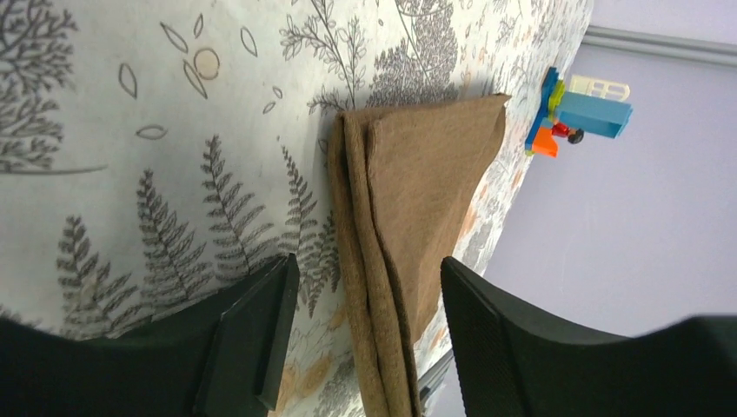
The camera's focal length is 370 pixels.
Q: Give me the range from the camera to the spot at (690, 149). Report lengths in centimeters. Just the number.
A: 68
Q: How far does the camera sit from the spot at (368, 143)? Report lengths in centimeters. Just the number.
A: 15
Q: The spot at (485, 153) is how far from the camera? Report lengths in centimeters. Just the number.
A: 31
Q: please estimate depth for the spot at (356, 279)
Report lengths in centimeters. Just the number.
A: 16
